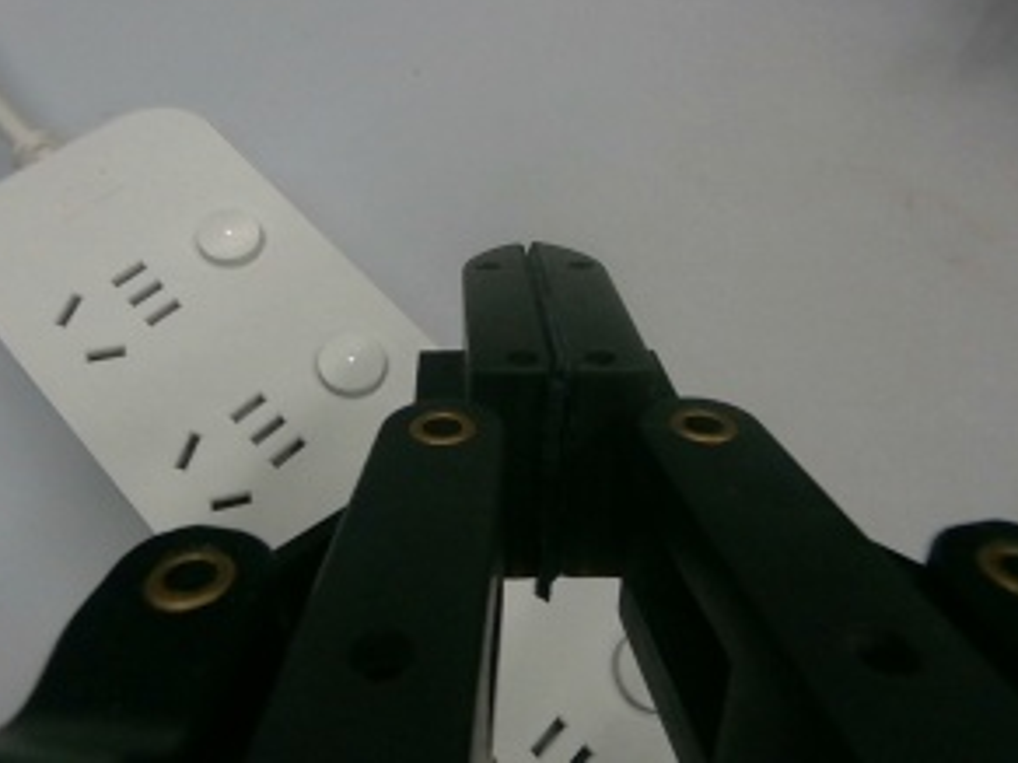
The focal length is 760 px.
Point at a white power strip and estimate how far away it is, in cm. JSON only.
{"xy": [211, 344], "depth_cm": 16.1}
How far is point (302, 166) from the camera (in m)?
0.22
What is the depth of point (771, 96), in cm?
26.0
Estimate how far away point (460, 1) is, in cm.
26.4
